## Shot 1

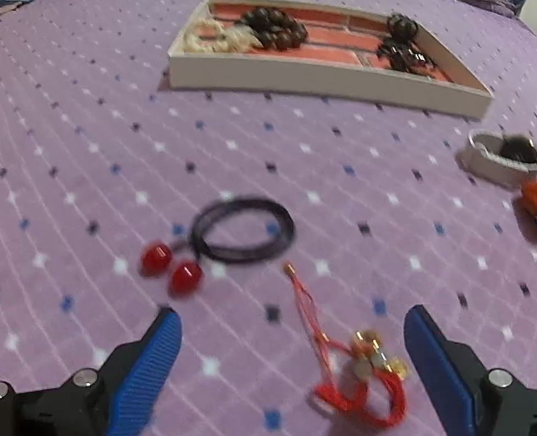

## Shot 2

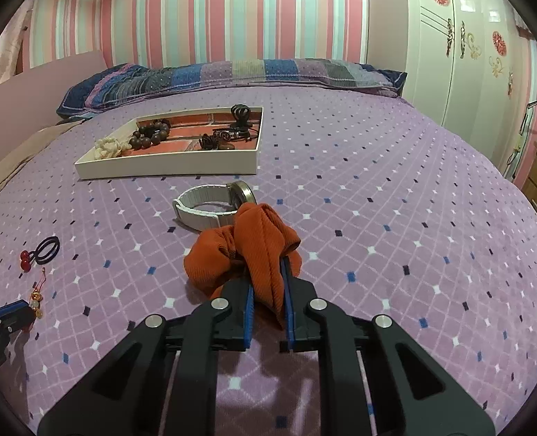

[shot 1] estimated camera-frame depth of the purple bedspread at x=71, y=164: 21.7cm
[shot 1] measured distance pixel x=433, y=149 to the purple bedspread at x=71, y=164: 29.1cm
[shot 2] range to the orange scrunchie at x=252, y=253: 9.4cm
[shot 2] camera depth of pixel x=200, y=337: 5.7cm
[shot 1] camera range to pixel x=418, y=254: 18.2cm
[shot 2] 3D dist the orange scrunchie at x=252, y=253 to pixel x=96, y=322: 14.4cm
